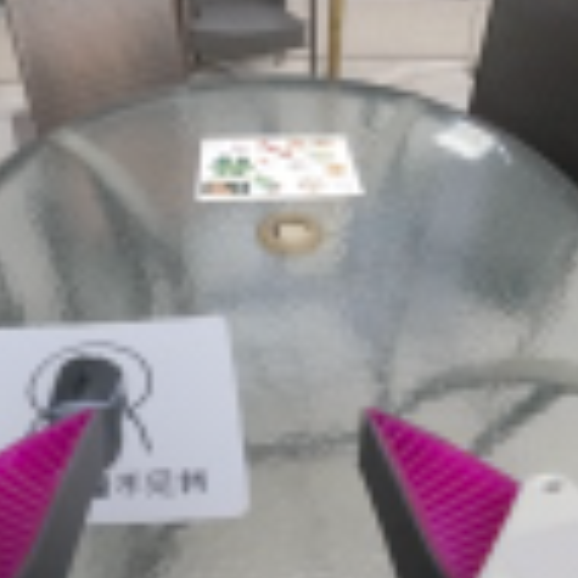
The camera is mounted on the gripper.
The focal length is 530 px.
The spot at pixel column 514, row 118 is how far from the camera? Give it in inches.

Roughly 52.0 inches.

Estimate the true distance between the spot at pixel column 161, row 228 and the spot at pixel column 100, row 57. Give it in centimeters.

About 99.3 centimeters apart.

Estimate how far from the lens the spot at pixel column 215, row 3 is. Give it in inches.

Approximately 93.3 inches.

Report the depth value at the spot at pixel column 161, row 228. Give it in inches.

Around 24.8 inches.

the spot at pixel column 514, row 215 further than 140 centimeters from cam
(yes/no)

No.

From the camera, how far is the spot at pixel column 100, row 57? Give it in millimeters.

1344 millimeters, roughly.

